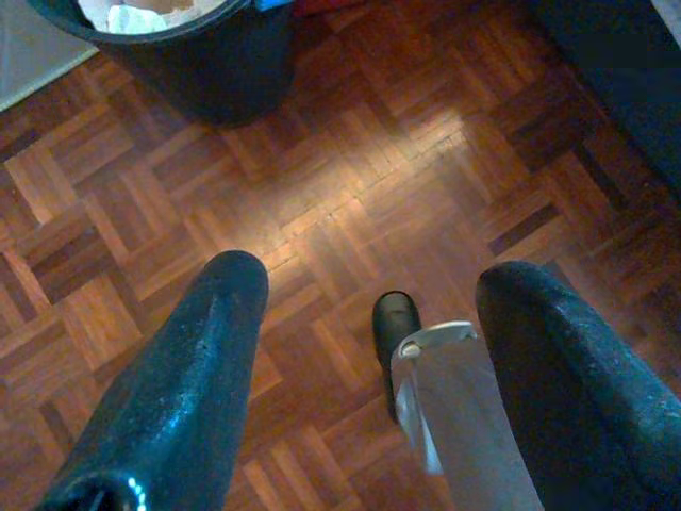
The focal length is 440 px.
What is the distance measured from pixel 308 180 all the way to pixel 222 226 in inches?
6.00

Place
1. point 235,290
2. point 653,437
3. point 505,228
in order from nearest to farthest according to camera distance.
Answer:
point 653,437 → point 235,290 → point 505,228

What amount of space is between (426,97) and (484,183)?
16.8 centimetres

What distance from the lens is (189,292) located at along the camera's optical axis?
0.254 ft

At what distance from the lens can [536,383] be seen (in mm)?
75

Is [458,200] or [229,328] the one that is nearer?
[229,328]

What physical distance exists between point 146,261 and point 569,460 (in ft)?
2.301

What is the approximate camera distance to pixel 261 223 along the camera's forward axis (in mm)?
673

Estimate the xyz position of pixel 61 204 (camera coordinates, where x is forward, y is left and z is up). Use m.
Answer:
(0.692, 0.447, 0.083)

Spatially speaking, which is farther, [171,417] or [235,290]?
[235,290]

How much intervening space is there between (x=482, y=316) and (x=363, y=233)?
561mm

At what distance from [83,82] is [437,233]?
2.097ft

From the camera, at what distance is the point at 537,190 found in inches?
26.04

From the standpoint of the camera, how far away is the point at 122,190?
0.691 m

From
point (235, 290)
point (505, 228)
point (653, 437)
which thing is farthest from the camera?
point (505, 228)

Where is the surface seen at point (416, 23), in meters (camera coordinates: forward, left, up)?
(0.700, -0.132, 0.384)

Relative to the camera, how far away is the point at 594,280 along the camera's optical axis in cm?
64.5

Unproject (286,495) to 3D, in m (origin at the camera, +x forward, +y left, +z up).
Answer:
(0.631, 0.074, -0.355)

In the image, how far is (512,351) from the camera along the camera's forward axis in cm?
8.5

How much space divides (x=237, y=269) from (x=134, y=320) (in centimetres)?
66.3

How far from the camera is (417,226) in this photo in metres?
0.662

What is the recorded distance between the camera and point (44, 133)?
0.711 meters
